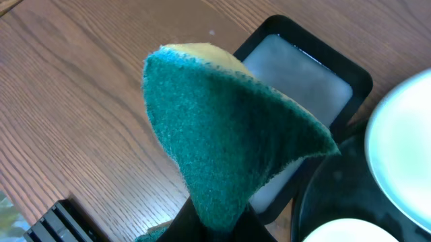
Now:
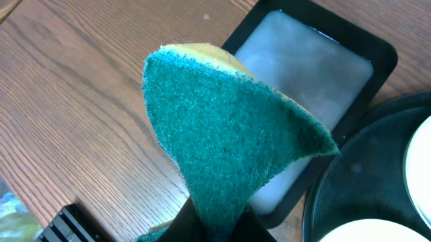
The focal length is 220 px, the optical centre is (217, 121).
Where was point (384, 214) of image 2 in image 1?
[359, 216]
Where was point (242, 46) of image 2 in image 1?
[243, 62]
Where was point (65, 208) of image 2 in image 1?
[59, 202]
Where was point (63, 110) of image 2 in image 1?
[64, 105]
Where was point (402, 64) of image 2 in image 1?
[375, 90]
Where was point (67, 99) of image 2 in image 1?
[68, 95]
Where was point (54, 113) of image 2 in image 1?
[54, 107]
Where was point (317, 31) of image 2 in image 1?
[308, 55]
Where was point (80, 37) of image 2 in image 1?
[88, 37]
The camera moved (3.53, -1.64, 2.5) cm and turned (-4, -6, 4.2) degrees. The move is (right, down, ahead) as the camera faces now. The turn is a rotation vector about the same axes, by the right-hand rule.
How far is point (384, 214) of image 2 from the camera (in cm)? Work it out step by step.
Match in image 1: (359, 216)
Lens distortion: small
Without the rotation = (359, 216) rotated by (4, 6, -4.2) degrees = (396, 193)
Disparity in y = 193 - 214 = -21 px
Pixels from centre = 193 - 121 = 72 px
Depth = (focal length × move down - pixels from centre × move ahead) / disparity = (220 × (-1.64) - 72 × 2.5) / (-21) = (-360.8 - 180) / (-21) = -540.8 / (-21) = 25.8 cm
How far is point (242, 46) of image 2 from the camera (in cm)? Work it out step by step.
Match in image 1: (243, 62)
Lens distortion: small
Without the rotation = (243, 62) rotated by (4, 6, -4.2) degrees = (262, 41)
Disparity in x = 262 - 242 = 20 px
Pixels from centre = 262 - 217 = 45 px
Depth = (focal length × move right - pixels from centre × move ahead) / disparity = (220 × 3.53 - 45 × 2.5) / 20 = (776.6 - 112.5) / 20 = 664.1 / 20 = 33.2 cm
